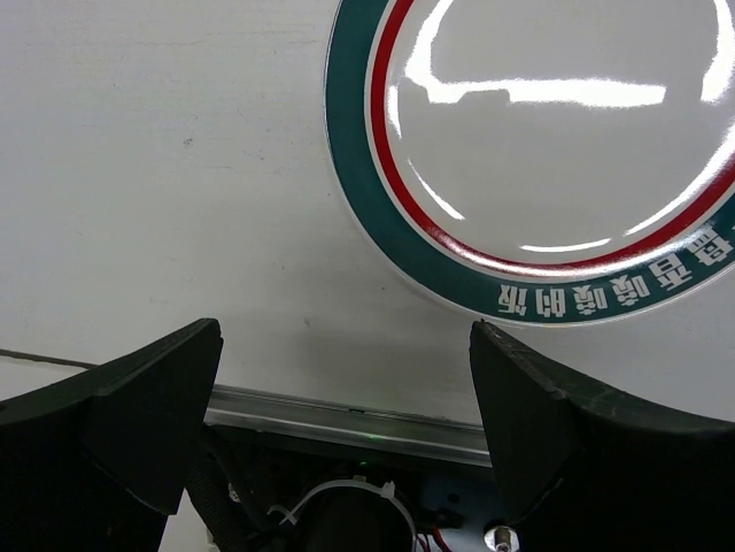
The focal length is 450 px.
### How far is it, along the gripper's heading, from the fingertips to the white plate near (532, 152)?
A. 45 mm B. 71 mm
B. 71 mm

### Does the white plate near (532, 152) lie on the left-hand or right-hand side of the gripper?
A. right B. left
A. right

